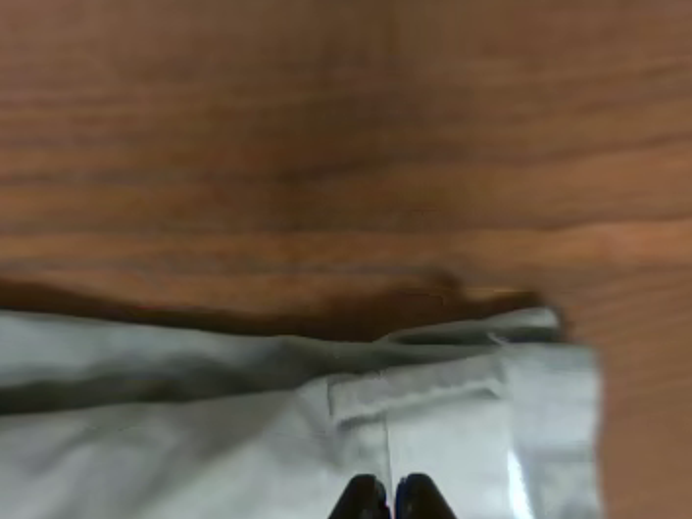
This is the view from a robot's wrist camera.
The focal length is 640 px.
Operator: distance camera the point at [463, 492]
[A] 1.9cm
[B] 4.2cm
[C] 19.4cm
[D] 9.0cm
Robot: C
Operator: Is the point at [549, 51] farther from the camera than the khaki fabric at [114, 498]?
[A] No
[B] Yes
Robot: B
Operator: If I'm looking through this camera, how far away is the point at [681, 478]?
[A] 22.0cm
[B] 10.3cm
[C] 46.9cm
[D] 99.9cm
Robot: A
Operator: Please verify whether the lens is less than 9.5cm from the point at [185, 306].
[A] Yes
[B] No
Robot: B
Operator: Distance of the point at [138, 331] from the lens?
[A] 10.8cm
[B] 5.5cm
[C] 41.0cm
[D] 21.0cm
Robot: D
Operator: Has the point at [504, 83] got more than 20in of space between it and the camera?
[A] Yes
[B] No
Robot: B
